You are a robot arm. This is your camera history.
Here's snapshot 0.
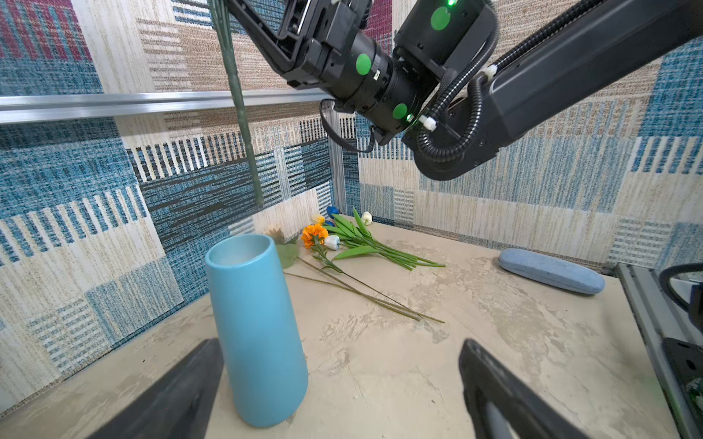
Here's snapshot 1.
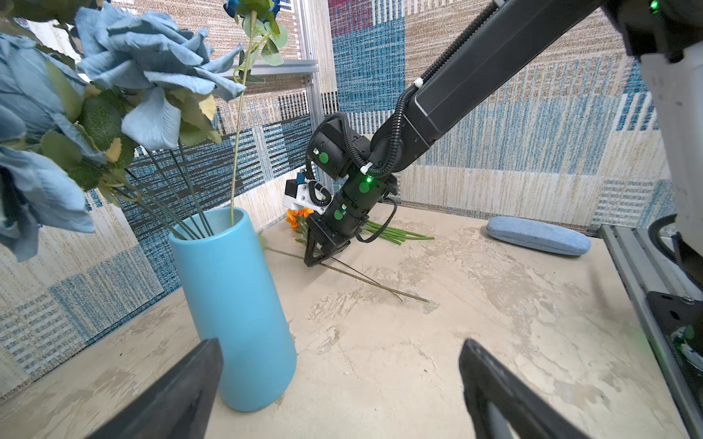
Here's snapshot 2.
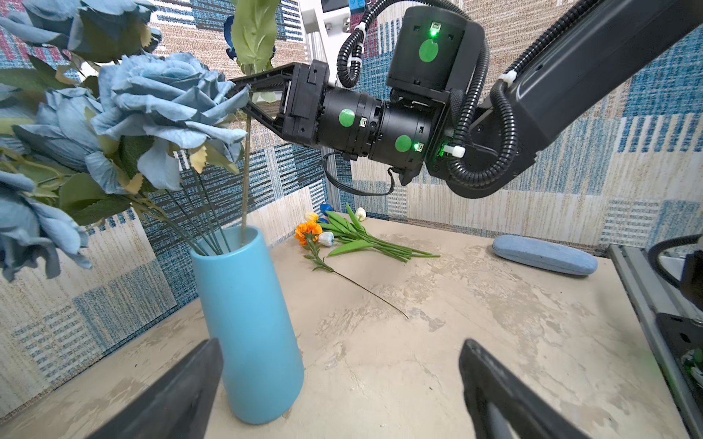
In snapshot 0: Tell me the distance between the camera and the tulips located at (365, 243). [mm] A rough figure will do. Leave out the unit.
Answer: 669
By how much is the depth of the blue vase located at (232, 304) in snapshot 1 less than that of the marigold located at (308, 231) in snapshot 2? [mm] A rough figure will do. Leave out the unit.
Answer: 440
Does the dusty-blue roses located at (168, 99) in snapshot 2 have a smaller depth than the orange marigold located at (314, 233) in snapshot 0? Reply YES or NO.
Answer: YES
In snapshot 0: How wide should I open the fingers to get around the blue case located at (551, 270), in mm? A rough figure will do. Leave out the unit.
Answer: 55
